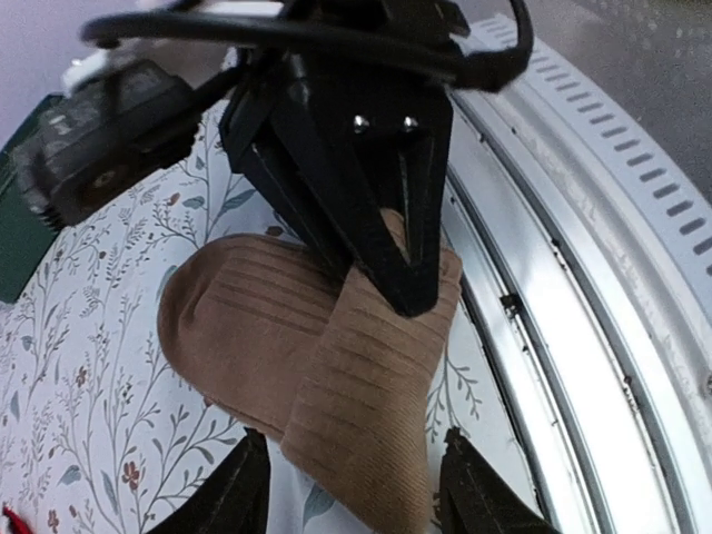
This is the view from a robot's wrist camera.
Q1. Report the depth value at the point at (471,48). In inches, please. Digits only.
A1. 9.0

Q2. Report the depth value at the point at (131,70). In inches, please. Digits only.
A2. 3.1

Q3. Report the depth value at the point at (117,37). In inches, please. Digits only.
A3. 2.7

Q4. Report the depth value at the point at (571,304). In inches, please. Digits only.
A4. 5.1

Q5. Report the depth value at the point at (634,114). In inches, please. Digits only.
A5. 6.2

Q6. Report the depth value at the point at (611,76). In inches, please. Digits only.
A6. 6.9

